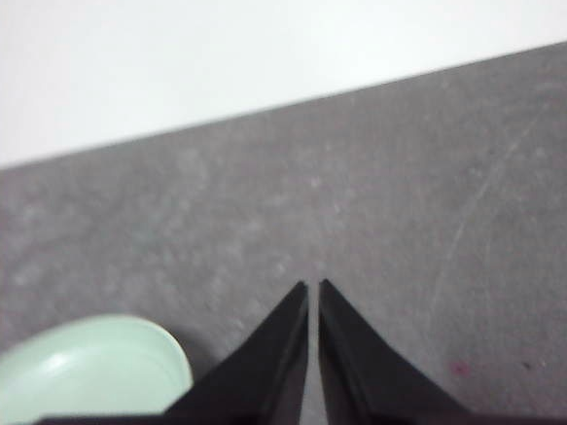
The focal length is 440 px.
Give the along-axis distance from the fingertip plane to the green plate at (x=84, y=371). about 14.7 centimetres
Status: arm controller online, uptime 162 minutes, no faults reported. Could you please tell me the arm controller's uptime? 162 minutes
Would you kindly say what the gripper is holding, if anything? Nothing
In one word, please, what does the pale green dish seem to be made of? Plastic
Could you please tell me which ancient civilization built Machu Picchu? Machu Picchu was built by the Inca civilization.
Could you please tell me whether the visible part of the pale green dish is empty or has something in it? It looks empty
